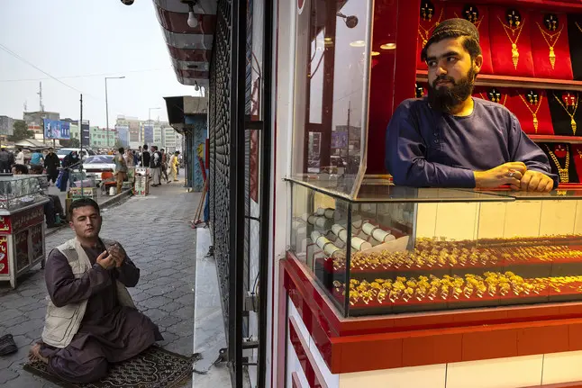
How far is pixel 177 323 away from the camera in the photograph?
3.88m

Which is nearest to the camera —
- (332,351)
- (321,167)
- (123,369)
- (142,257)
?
(332,351)

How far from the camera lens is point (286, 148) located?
2.04 m

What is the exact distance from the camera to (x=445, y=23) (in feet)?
5.21

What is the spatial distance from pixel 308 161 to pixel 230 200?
614mm

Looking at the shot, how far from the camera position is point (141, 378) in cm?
292

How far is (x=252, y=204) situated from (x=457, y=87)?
68.0 inches

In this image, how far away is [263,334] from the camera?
2201 millimetres

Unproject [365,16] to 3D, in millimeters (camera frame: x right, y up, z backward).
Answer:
(216, 515, -1151)

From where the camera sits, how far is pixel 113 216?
9484mm

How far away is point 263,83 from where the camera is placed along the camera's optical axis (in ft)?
6.79

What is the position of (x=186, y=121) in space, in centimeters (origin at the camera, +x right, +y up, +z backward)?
(-368, 255, -1405)

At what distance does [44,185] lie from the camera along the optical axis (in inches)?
213

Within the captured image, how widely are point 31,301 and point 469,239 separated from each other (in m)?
4.55

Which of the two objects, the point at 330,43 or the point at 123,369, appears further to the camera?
the point at 123,369

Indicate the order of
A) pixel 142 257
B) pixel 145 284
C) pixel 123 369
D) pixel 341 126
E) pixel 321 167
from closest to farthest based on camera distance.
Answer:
pixel 341 126 → pixel 321 167 → pixel 123 369 → pixel 145 284 → pixel 142 257

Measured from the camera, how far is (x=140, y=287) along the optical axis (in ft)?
15.6

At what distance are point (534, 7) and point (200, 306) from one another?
3.68 m

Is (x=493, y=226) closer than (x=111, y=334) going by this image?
Yes

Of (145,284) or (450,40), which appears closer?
(450,40)

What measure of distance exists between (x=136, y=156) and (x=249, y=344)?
28.0 m

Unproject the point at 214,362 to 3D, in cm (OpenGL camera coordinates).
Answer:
(-57, -127, -298)

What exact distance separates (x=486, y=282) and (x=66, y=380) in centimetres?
294
